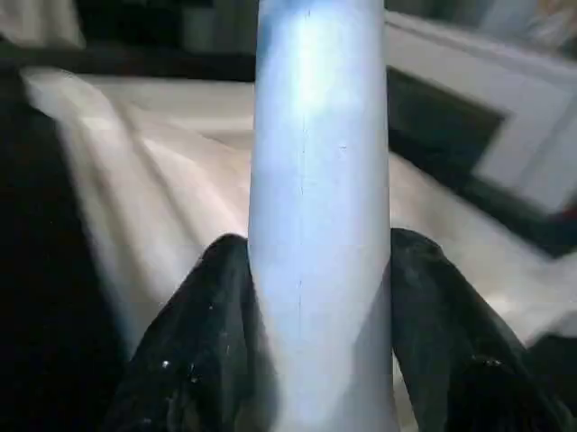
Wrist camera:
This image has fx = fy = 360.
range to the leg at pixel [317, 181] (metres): 0.090
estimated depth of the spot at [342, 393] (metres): 0.080
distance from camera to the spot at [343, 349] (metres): 0.081
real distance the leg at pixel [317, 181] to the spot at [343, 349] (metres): 0.041
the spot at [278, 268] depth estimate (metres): 0.087
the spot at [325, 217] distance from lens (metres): 0.087
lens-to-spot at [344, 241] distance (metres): 0.086
